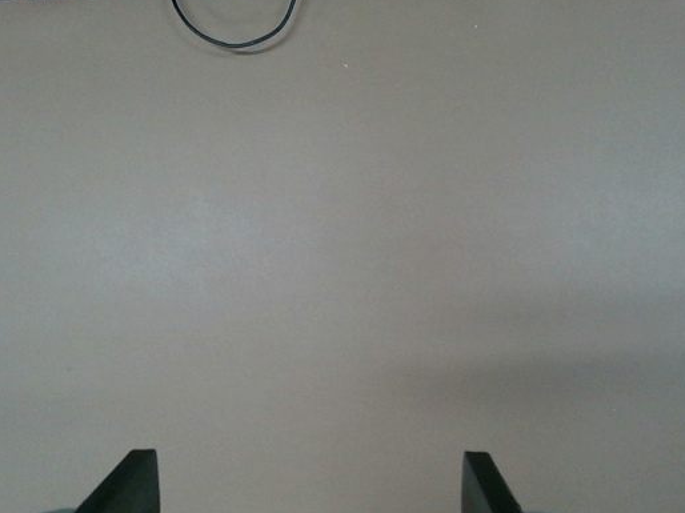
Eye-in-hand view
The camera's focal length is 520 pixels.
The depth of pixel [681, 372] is 0.59m.
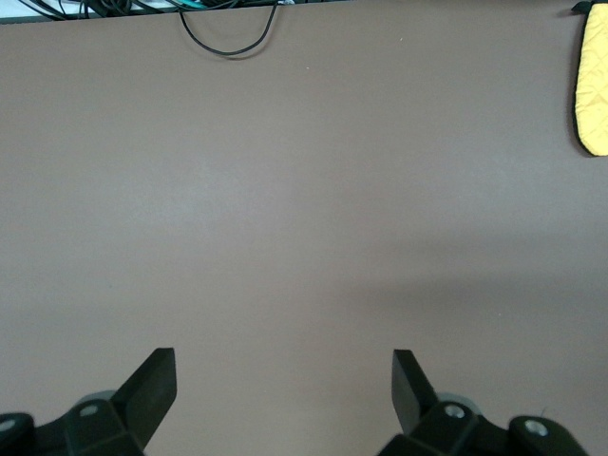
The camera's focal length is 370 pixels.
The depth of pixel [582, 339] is 0.60m.
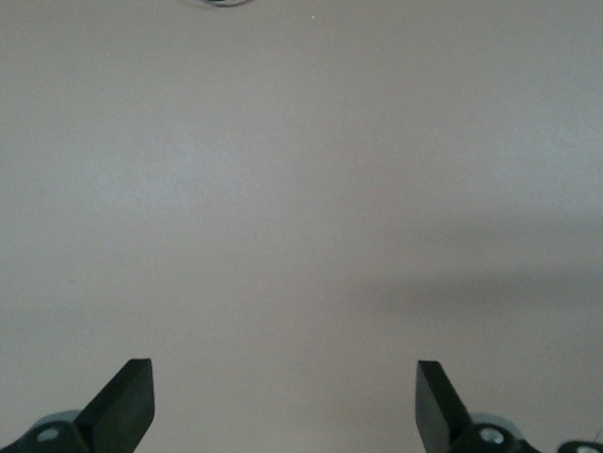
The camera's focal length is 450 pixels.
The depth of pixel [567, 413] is 0.60m.
